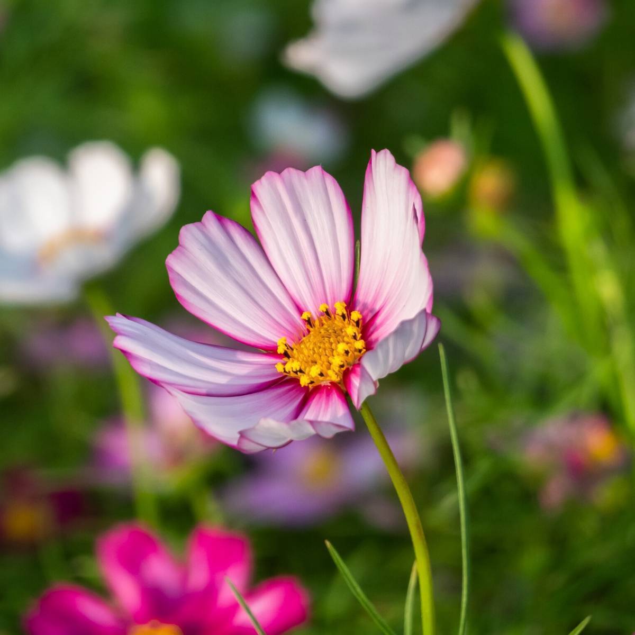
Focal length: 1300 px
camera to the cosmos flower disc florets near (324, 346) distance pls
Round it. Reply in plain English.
The image puts the cosmos flower disc florets near (324, 346) at a depth of 24 centimeters.

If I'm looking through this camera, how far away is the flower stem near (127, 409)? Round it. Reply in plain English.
In camera coordinates, the flower stem near (127, 409) has a depth of 36 centimeters.

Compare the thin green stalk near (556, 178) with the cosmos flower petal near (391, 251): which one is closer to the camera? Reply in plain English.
Between the thin green stalk near (556, 178) and the cosmos flower petal near (391, 251), the one that comes first in depth is the cosmos flower petal.

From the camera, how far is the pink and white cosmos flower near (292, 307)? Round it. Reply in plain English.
The pink and white cosmos flower near (292, 307) is at a depth of 25 centimeters.

